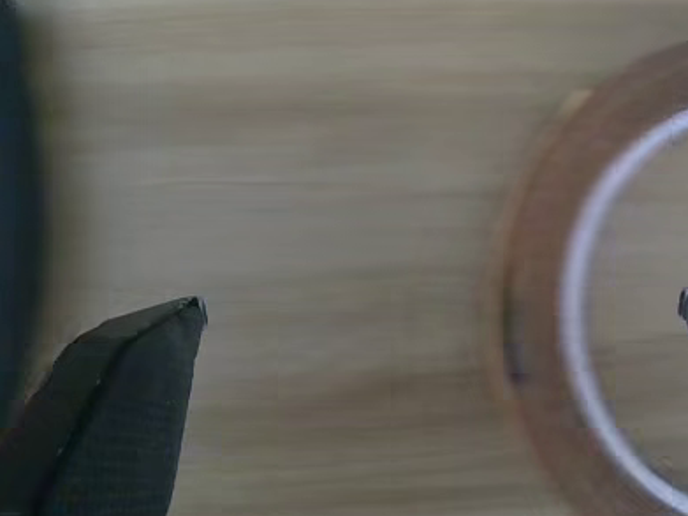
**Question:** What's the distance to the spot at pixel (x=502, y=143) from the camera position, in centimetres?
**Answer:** 14.4 cm.

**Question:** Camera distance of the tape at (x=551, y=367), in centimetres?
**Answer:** 13.8 cm.

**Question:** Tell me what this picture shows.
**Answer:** A roll of brown tape lies partly in view on the right of a wood-grain surface, with a dark gripper finger at the lower left and a dark shape along the left edge.

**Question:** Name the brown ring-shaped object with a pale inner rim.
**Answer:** A roll of tape

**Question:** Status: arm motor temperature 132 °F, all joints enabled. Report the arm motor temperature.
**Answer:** The arm motor temperature is 132 °F.

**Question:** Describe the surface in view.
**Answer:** It is a light brown surface with a wood-grain look.

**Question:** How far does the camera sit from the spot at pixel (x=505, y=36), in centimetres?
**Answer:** 14.7 cm.

